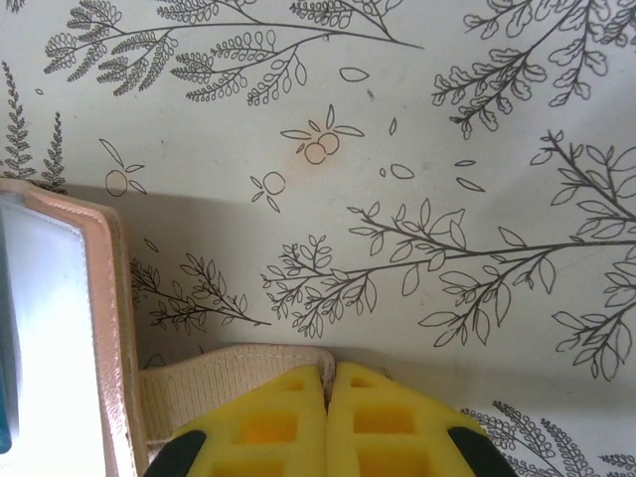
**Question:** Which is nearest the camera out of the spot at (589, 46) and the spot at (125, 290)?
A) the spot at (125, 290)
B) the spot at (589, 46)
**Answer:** B)

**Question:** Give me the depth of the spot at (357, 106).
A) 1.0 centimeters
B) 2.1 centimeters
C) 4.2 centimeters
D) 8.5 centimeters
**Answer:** D)

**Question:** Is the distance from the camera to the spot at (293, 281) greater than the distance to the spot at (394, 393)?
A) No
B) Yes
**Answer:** B)

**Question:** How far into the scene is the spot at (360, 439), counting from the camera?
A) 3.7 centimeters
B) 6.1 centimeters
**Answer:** B)

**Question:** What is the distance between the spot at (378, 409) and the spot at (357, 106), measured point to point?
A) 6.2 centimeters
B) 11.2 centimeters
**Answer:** A)

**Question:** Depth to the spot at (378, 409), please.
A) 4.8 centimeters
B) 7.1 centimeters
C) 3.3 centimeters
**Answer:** B)

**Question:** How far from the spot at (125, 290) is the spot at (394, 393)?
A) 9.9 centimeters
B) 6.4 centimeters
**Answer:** B)

